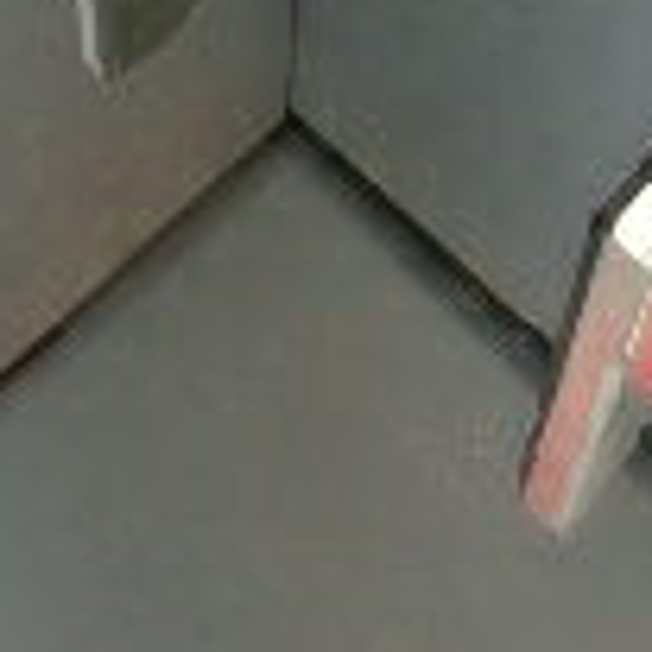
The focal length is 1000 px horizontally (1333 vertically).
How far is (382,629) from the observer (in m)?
0.31

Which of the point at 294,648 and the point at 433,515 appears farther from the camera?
the point at 433,515

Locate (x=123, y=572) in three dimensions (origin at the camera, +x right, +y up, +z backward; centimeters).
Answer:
(-6.6, -6.0, -31.7)

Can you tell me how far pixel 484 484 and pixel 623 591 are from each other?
0.05 metres

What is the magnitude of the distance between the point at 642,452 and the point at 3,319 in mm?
227

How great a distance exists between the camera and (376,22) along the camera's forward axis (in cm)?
39.0

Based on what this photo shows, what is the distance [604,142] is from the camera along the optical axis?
33.4cm

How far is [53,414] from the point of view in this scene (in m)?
0.35

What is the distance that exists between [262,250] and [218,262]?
0.02 meters

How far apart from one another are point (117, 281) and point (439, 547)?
0.476ft

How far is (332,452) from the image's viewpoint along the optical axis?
1.127 ft

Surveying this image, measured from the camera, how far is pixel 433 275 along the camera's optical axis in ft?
1.27

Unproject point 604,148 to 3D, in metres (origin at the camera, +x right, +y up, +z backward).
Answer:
(0.091, 0.043, -0.334)

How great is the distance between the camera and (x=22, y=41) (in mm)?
349

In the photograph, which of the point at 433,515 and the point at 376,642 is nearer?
the point at 376,642

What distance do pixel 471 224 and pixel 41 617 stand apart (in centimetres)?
18.5

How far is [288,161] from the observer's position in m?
0.41

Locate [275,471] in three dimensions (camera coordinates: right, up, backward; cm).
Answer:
(-1.8, -3.8, -33.9)

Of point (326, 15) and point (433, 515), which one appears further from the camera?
point (326, 15)

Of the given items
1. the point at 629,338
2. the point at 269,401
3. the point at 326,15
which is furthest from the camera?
the point at 326,15

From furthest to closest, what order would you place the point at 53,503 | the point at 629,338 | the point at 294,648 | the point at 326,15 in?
1. the point at 326,15
2. the point at 53,503
3. the point at 294,648
4. the point at 629,338

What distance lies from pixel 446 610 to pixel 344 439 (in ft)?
0.19

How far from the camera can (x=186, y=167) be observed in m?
0.39
